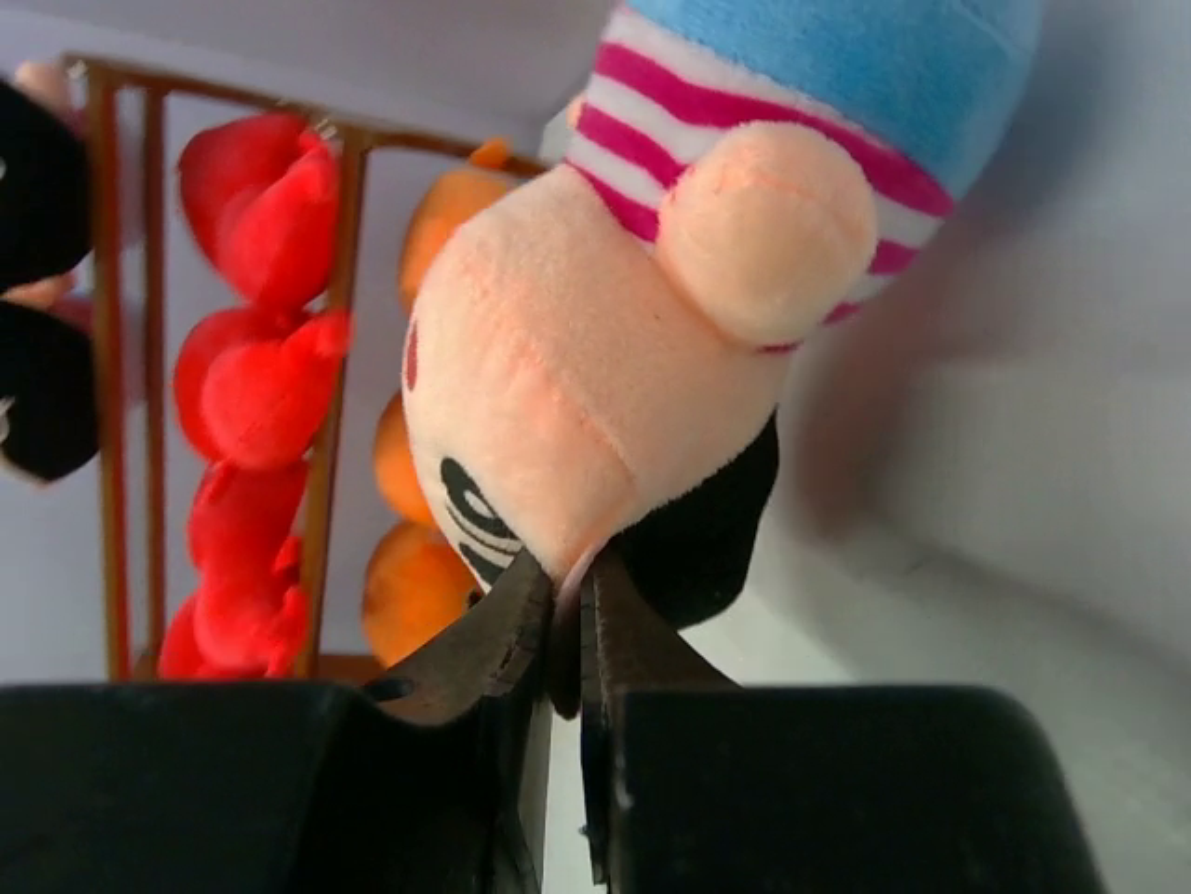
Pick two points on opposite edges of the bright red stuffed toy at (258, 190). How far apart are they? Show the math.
Physical span ≈ 10.8 cm
Edges: (258, 116), (258, 306)
Span in the image = 306 − 116 = 190 px
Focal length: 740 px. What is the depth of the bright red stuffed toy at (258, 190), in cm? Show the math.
Distance from the camera = focal length × physical span / span in the image = 740 × 10.8 / 190 = 42.1 cm
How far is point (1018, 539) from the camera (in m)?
0.14
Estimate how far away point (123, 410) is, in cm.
46.4
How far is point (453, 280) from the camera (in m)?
0.13
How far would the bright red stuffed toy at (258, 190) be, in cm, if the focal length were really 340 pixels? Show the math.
Distance from the camera = focal length × physical span / span in the image = 340 × 10.8 / 190 = 19.3 cm
